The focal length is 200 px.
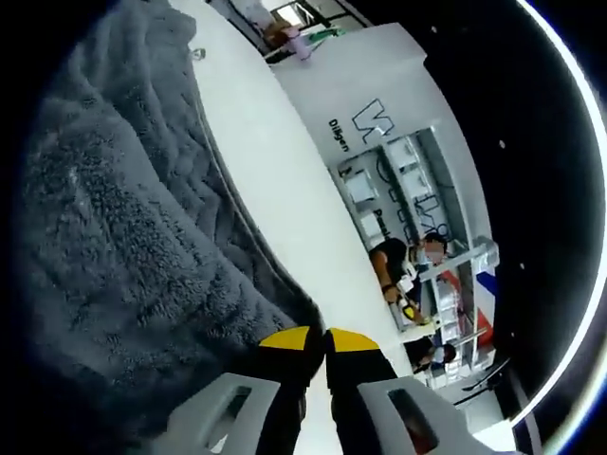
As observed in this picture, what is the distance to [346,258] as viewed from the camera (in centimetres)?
43.4

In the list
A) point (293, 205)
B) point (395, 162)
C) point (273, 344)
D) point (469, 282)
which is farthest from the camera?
point (469, 282)

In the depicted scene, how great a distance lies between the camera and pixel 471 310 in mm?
2155

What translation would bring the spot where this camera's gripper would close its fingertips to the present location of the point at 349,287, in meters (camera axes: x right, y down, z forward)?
(0.051, 0.036, 0.225)

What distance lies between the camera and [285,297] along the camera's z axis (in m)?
0.140

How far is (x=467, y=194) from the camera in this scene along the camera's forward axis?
2.148 metres

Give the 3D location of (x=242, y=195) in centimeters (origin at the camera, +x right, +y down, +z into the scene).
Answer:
(-6.0, -3.4, 15.6)

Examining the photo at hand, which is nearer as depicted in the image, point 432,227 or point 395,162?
point 395,162

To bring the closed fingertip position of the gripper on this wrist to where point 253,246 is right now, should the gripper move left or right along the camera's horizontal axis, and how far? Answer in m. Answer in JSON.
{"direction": "left", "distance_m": 0.054}

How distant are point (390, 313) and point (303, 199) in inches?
32.08

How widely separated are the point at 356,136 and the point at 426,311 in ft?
9.371

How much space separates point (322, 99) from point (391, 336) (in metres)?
2.581

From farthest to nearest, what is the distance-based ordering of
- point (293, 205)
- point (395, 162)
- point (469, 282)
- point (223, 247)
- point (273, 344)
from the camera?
point (469, 282) → point (395, 162) → point (293, 205) → point (223, 247) → point (273, 344)

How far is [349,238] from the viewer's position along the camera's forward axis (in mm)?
580

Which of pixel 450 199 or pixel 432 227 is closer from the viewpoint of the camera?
pixel 450 199

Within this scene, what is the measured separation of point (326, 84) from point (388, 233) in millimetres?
2129

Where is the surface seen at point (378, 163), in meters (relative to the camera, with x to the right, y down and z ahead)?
(0.790, -0.915, 2.286)

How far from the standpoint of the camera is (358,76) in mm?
1901

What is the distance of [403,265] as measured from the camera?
1.263 meters

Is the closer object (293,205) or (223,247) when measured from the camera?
(223,247)

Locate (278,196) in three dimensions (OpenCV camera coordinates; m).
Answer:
(-0.042, -0.047, 0.225)

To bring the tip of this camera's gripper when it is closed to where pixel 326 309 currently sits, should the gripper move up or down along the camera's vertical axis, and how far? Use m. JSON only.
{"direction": "down", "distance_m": 0.027}

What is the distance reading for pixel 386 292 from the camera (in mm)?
898

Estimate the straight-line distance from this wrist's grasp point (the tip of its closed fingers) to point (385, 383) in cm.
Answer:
7.1

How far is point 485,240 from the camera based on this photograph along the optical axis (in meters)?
1.972

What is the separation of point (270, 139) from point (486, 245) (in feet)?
9.018

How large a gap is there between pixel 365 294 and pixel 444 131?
2675 millimetres
